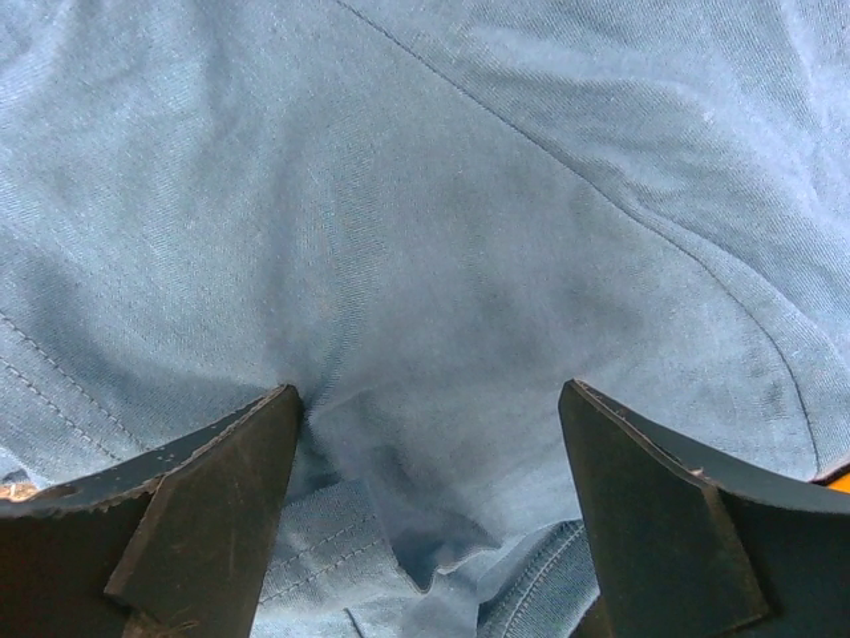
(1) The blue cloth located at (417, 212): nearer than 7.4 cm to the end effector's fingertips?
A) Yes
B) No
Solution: A
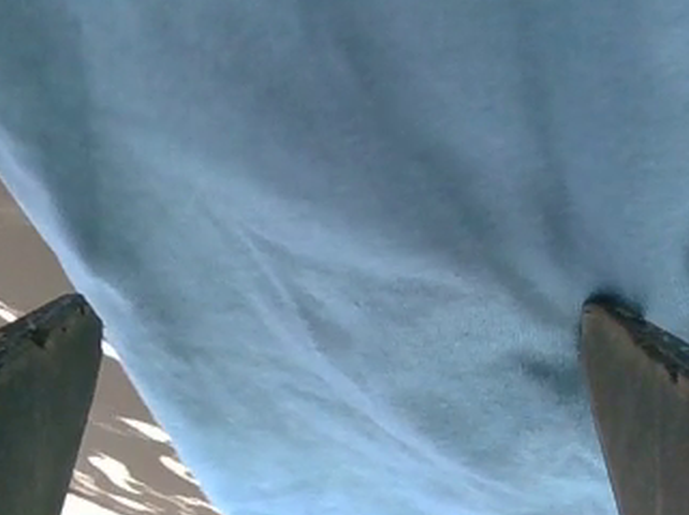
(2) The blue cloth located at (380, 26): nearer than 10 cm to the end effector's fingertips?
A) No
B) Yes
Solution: B
